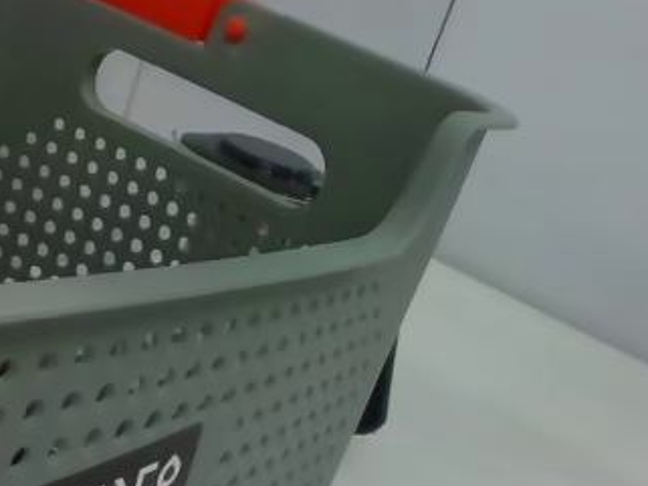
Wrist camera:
[request] Quick one: depth of the spot at column 77, row 291 in centimeters? Round it. Don't use digits.
[reply] twenty-two centimetres
[request] In terms of distance from the camera, does the spot at column 546, row 297 exceed the spot at column 558, row 384? Yes or no?
[reply] yes
[request] Who's closer to the camera, the spot at column 612, row 311 or the spot at column 77, row 23?
[reply] the spot at column 77, row 23
[request] How far is the spot at column 186, row 49 from where the picture was taken in centimeters? Round it. Don't use digits.
[reply] forty-six centimetres
[request] What's the distance to the spot at column 53, row 170 from the camera position in centimeters? Round it. Don't use digits.
[reply] forty-nine centimetres
[request] How far apart are the spot at column 612, row 311 and the spot at column 77, row 291 in real space, point to point in centimeters? Round it. Don't use digits.
[reply] seventy-six centimetres
